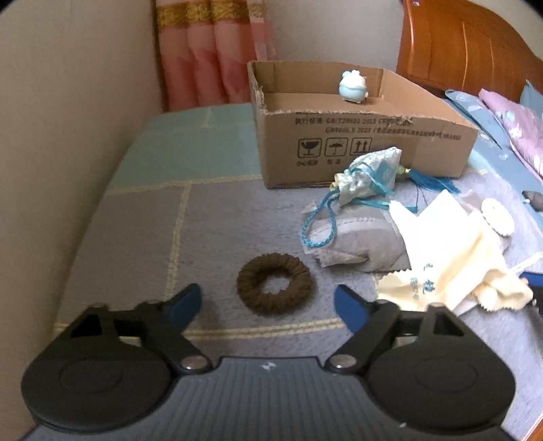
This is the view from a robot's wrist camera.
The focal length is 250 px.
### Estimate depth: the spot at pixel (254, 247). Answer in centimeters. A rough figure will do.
Approximately 19 cm.

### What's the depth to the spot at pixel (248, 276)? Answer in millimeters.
About 160 mm from the camera.

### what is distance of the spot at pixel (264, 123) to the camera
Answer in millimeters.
Close to 182 mm.

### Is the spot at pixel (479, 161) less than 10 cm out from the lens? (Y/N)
N

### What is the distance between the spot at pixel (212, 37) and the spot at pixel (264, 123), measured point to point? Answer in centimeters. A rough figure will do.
That's roughly 51 cm.

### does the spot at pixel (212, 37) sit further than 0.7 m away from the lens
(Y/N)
N

